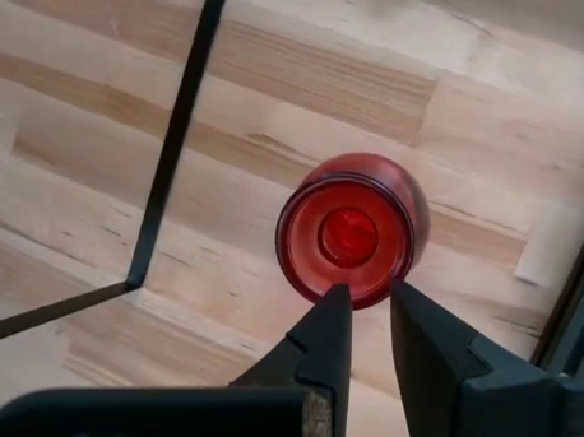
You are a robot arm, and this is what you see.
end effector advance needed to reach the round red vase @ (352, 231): 2.7 centimeters.
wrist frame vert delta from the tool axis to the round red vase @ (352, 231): Up 0.9 centimeters.
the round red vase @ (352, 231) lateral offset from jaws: Left 0.3 centimeters.
